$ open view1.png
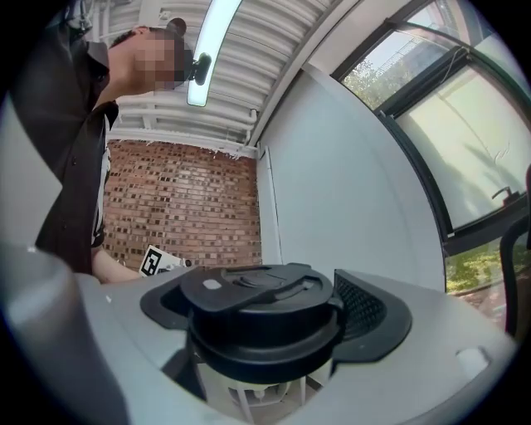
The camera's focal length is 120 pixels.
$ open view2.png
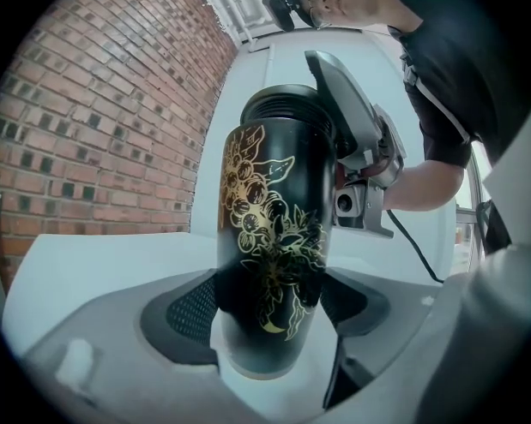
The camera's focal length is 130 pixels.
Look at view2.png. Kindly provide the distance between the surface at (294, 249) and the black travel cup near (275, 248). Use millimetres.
12 millimetres

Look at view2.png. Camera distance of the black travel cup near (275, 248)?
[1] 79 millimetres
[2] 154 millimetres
1

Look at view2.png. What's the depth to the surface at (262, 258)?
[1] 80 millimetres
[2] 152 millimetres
1

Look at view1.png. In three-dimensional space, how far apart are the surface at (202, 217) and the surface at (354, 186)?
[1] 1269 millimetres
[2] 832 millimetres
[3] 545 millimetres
1

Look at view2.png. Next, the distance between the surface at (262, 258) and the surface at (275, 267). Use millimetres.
10 millimetres

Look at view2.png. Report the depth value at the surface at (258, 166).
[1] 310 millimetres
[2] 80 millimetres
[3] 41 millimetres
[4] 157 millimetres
2

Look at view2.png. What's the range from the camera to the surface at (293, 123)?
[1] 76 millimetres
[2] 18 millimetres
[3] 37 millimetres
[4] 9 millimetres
1

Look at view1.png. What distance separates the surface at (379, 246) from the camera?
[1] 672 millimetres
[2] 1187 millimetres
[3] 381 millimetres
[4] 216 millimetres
3

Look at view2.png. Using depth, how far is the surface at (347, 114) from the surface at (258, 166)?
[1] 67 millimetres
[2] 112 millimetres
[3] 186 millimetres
1

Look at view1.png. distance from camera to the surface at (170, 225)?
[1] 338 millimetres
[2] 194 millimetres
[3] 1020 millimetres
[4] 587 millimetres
3

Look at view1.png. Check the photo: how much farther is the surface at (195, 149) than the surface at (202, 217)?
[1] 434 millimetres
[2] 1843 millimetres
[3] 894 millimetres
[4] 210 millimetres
4

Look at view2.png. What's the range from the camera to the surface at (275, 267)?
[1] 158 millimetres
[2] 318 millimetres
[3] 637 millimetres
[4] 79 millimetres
4

